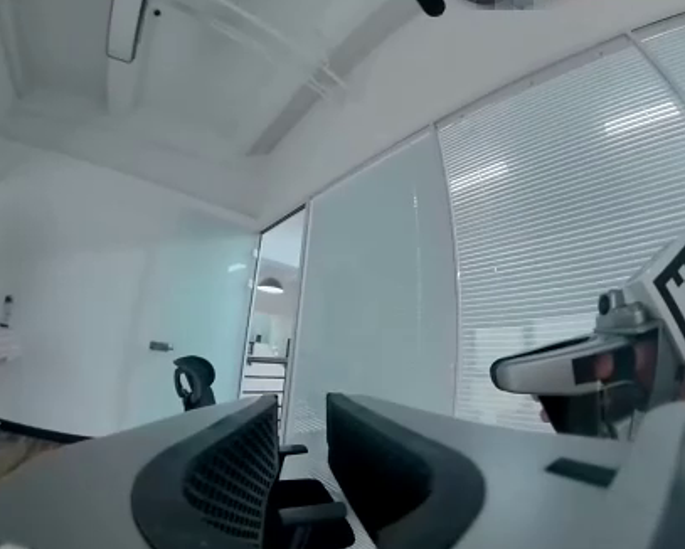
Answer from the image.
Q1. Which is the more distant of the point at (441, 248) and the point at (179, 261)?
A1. point at (179, 261)

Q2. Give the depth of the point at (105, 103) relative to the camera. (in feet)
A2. 5.5

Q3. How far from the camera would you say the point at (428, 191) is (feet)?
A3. 4.1

